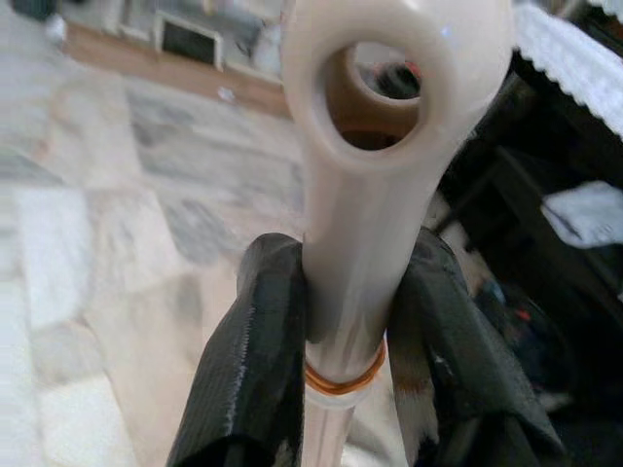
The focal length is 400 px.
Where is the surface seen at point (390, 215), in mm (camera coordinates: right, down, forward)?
(12, -3, 64)

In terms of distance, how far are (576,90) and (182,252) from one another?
3.650ft

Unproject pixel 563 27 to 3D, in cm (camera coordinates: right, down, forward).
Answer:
(70.3, -58.5, 113.3)

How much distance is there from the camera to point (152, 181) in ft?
3.51

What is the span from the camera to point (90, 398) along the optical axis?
70.3 cm

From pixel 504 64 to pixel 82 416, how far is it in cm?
83.0

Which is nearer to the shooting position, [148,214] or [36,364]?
[36,364]

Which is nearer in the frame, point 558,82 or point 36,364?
point 36,364

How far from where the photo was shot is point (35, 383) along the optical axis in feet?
2.24

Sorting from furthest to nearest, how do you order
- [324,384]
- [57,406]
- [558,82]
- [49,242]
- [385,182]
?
[558,82] → [49,242] → [57,406] → [324,384] → [385,182]

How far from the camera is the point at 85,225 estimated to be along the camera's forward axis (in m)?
0.90

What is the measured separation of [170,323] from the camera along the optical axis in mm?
847

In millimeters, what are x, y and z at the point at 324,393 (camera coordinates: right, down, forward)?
(2, 42, 103)

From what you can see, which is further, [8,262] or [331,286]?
[8,262]

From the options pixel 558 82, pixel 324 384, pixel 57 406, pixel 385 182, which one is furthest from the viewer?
pixel 558 82

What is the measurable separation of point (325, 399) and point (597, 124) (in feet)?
3.93

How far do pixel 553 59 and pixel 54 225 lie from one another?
1361mm

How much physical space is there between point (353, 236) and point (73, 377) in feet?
2.71

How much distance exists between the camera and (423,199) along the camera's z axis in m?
0.07

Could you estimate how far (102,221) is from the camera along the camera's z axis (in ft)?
3.04

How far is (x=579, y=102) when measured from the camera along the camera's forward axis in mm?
1054

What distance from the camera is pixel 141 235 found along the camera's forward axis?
94.9 cm

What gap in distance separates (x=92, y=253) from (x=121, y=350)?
9.28 inches
